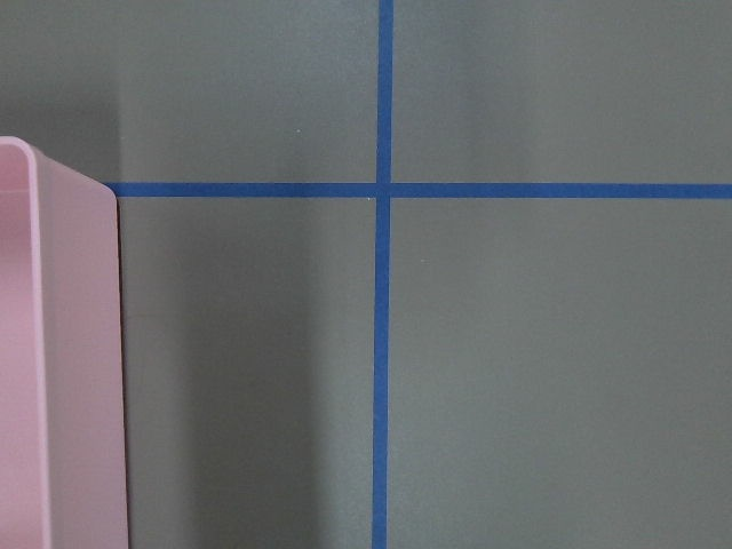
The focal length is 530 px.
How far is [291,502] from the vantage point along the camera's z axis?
0.375 m

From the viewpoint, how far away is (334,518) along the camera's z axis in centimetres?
37.4

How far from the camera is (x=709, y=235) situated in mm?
364

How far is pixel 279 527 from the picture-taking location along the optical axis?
1.232 ft

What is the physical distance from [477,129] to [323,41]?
0.408 feet

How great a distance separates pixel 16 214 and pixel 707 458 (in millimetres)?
514

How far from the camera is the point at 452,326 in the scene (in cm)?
37.0

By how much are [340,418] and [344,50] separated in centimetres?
25.8

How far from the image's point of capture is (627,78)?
0.364 m

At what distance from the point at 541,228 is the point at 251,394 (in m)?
0.234

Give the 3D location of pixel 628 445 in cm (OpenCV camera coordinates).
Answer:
(18.2, 12.0, 36.8)

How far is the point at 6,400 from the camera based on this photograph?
1.229 feet

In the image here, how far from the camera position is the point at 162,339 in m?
0.375

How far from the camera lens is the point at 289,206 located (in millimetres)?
372

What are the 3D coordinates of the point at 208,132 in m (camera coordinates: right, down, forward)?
(-0.112, -0.099, 0.373)

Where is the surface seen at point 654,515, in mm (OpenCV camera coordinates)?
(201, 170, 368)

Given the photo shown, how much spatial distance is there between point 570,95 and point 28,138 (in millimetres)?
384

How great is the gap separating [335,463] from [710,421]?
0.263 m
